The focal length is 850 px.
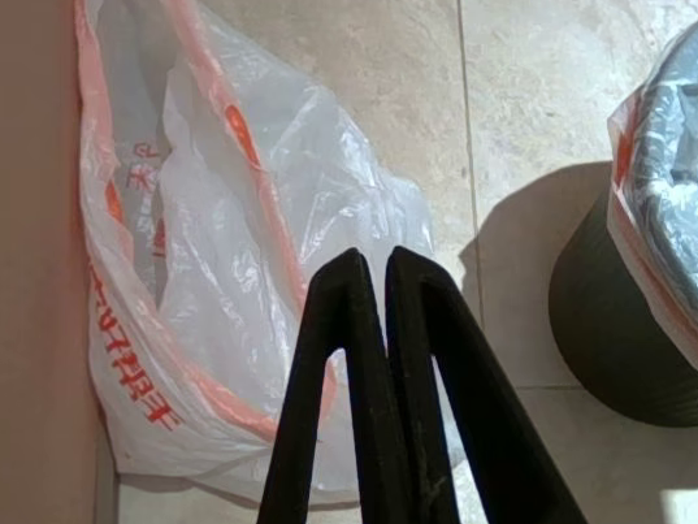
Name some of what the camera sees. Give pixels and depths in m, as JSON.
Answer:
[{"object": "bin", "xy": [615, 337], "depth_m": 0.611}]

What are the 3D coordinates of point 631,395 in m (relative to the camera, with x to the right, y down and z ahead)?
(0.217, 0.105, 0.670)

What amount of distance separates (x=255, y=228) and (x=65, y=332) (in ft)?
0.48

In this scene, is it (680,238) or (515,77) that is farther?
(515,77)

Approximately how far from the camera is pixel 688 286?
43.8cm

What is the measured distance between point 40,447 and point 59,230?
0.12 m

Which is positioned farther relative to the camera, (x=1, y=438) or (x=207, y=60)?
(x=207, y=60)

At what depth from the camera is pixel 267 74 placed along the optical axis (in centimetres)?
71.3

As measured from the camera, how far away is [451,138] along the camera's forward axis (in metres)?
0.81

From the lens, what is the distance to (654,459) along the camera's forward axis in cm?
70.3

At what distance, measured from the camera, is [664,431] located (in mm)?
713

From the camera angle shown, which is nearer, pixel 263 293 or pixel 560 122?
pixel 263 293

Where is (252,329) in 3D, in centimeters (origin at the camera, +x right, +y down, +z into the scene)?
(-6.7, 4.6, 56.9)

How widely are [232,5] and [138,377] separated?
0.46 metres

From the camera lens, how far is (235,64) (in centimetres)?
69.8

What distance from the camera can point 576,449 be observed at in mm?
702

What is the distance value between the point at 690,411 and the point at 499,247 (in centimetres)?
21.2

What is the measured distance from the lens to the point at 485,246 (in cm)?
76.7
